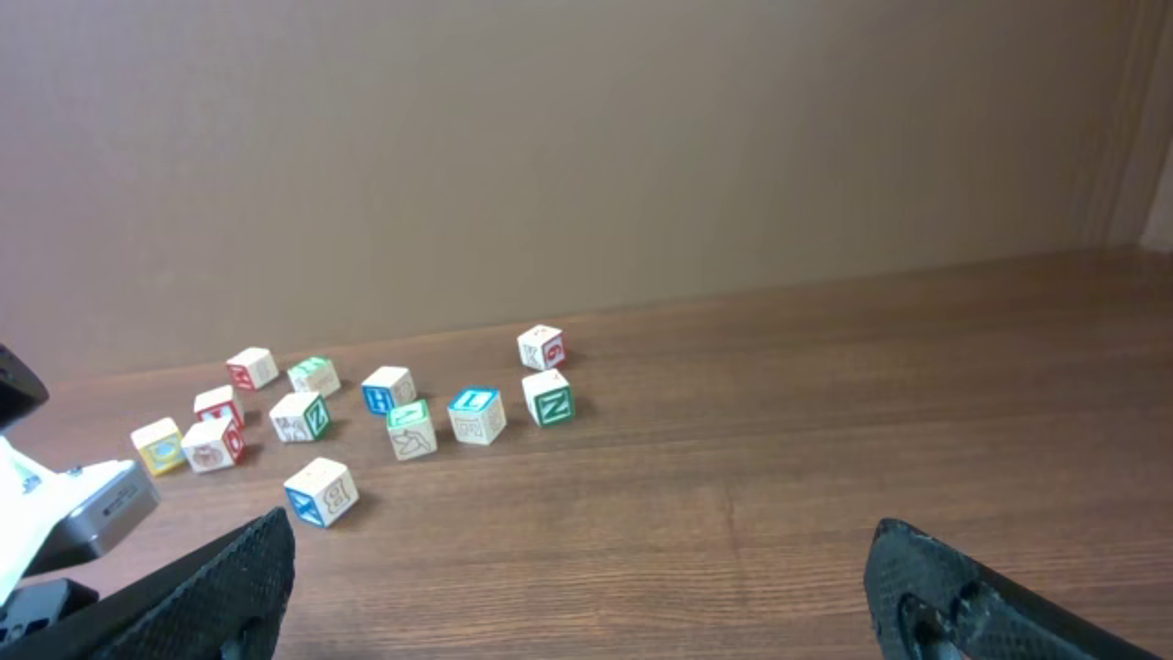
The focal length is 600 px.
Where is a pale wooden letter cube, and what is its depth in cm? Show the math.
Pixel: (253, 373)
Opposite edges: (233, 378), (272, 359)
Size in pixels = √((272 − 233)² + (378 − 359)²) = 43 px
Actual size ≈ 4.1 cm
Depth = focal length × actual size ÷ size in pixels = 600 × 4.1 ÷ 43 = 57.2 cm
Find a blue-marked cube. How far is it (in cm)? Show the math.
Pixel: (473, 409)
Opposite edges: (477, 387), (477, 442)
Size in pixels = 442 − 387 = 55 px
Actual size ≈ 4.1 cm
Depth = focal length × actual size ÷ size in pixels = 600 × 4.1 ÷ 55 = 44.7 cm
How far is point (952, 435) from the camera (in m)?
0.379
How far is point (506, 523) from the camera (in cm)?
36.7
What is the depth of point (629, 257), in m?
0.616
